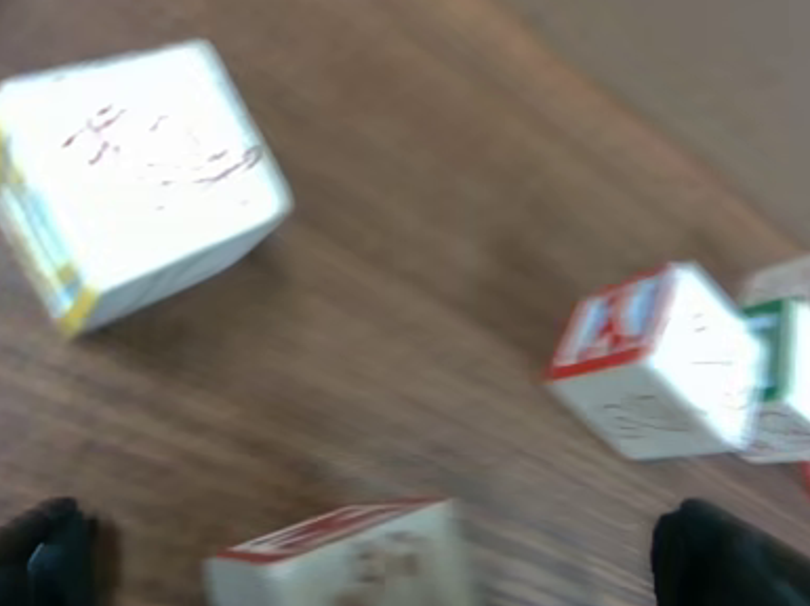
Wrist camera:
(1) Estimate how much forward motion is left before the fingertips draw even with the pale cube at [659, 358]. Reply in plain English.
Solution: Looks like 4.7cm.
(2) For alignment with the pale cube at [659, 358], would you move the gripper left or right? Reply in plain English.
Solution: Looks like right.
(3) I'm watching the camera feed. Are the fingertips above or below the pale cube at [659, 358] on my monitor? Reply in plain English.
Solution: The fingertips appear below the pale cube at [659, 358] in the photo.
